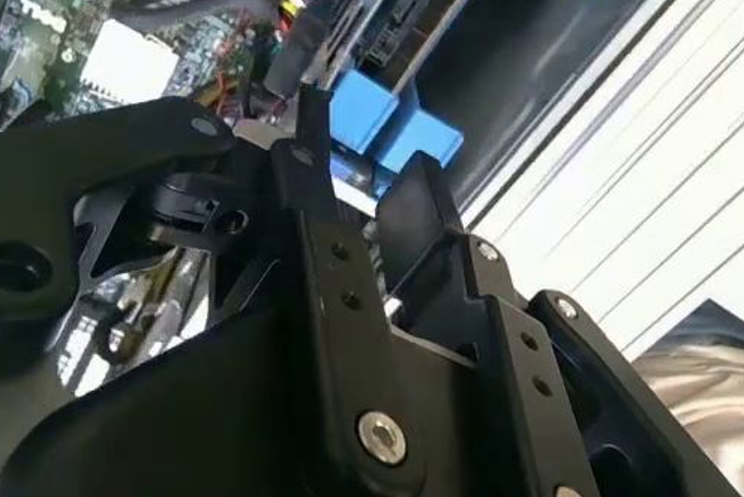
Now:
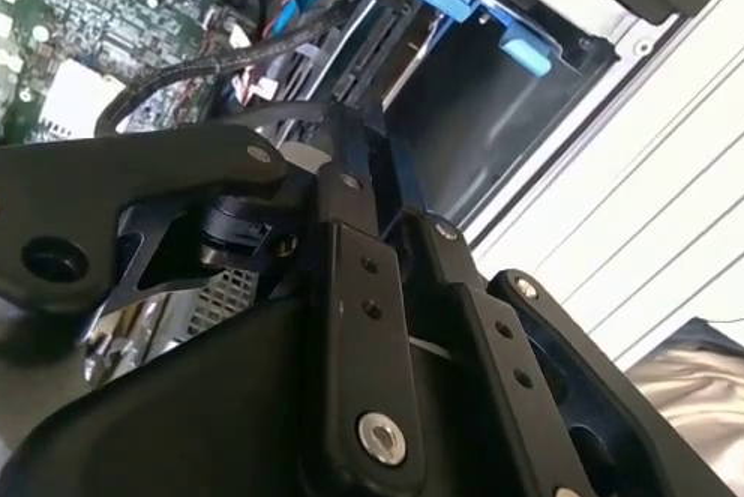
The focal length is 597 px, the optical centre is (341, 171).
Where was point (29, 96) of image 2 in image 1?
[70, 57]
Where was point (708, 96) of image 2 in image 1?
[734, 60]
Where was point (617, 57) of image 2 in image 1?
out of view
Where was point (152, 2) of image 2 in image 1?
out of view
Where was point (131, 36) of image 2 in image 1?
out of view
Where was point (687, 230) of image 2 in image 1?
[713, 198]
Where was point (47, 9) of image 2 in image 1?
out of view
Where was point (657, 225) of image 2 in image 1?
[683, 194]
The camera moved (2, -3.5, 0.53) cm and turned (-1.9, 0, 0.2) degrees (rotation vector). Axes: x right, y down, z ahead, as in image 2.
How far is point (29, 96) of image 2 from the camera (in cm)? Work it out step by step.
Match in image 1: (70, 57)
Lens distortion: small
Without the rotation = (70, 57) rotated by (1.9, 0, -0.2) degrees = (68, 37)
Parallax in y = 37 - 96 = -59 px
Pixels from centre = 37 - 171 = -134 px
Depth = (focal length · move down - pixels from centre · move ahead) / parallax = (597 · (-3.5) - (-134) · 0.53) / (-59) = (-2089.5 - (-71.02)) / (-59) = -2018.48 / (-59) = 34.2 cm
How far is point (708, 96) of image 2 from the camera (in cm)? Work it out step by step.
Match in image 1: (734, 60)
Lens distortion: small
Without the rotation = (734, 60) rotated by (1.9, 0, -0.2) degrees = (736, 38)
Parallax in y = 38 - 96 = -58 px
Pixels from centre = 38 - 171 = -133 px
Depth = (focal length · move down - pixels from centre · move ahead) / parallax = (597 · (-3.5) - (-133) · 0.53) / (-58) = (-2089.5 - (-70.49)) / (-58) = -2019.01 / (-58) = 34.8 cm
